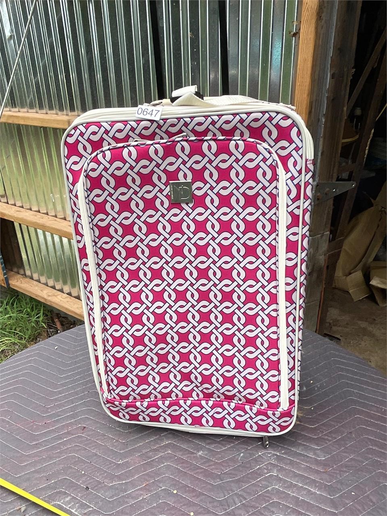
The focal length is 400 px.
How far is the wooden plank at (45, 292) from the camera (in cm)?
139.6
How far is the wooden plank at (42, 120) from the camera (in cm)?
109.0
